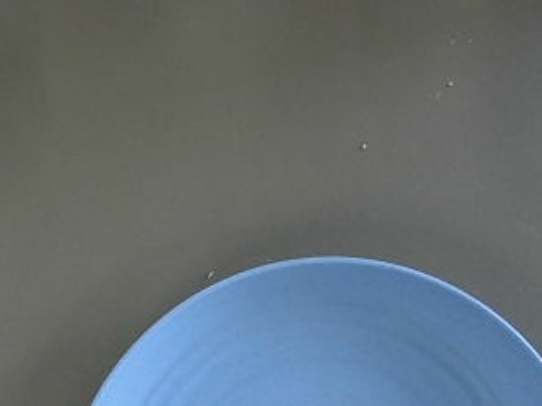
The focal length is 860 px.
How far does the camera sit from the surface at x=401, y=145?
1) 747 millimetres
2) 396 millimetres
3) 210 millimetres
2
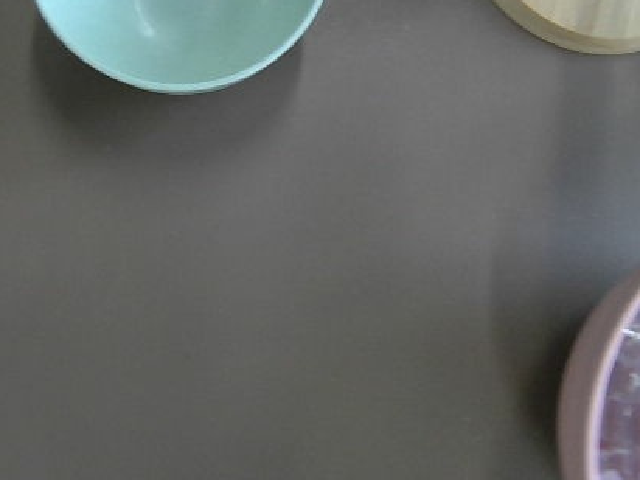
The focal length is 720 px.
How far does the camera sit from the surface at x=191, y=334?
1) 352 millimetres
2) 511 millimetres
1
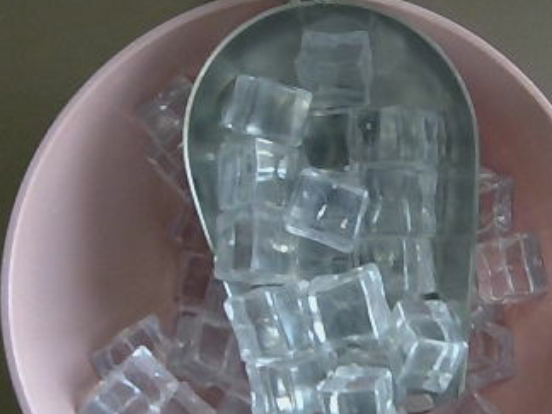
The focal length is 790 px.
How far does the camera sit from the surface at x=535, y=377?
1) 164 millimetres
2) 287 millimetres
2
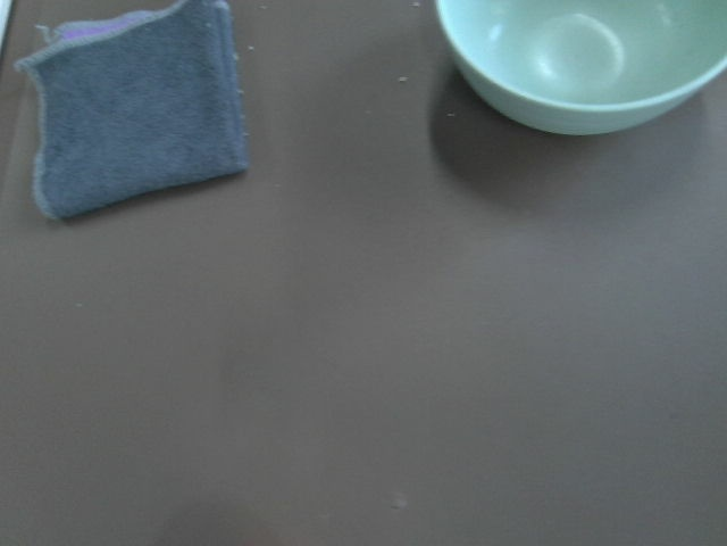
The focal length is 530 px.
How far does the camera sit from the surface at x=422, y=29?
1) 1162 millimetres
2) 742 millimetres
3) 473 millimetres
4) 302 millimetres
4
